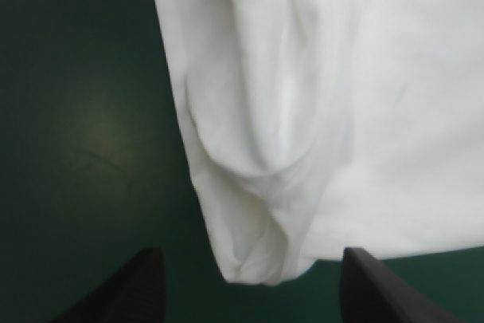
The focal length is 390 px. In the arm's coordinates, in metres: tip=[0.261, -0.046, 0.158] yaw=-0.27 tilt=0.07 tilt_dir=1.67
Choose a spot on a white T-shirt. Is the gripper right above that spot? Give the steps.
White T-shirt: at (344, 123)
Going straight down, the gripper lands at: (257, 191)
Offset right in the image: about 0.041 m
Offset up in the image: about 0.031 m
Image right, in the arm's axes = (cos(yaw), sin(yaw)) = (cos(-0.27), sin(-0.27)) = (0.964, -0.267)
Image up, in the arm's axes = (-sin(yaw), cos(yaw)) = (0.267, 0.964)
Move = offset right * image right + offset up * image up = 0.041 * (0.964, -0.267) + 0.031 * (0.267, 0.964) = (0.048, 0.019) m
Target = tip + move = (0.261, -0.046) + (0.048, 0.019) = (0.309, -0.027) m
Distance to move = sqrt(0.048^2 + 0.019^2) = 0.052 m
Lined up (within 0.02 m)? 0.052 >= 0.02, so no
